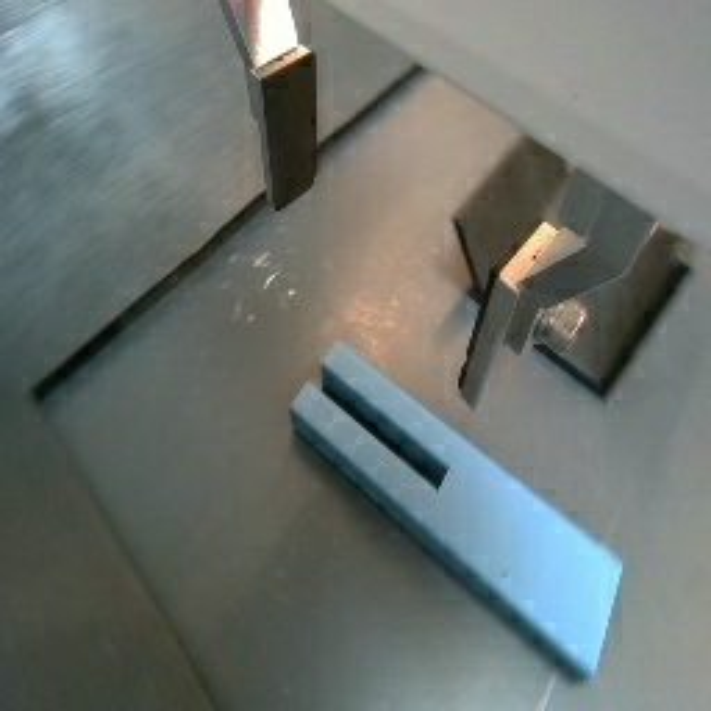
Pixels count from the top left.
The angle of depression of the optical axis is 53 degrees.
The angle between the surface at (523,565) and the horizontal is 0 degrees.
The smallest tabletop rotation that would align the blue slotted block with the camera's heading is 56 degrees.
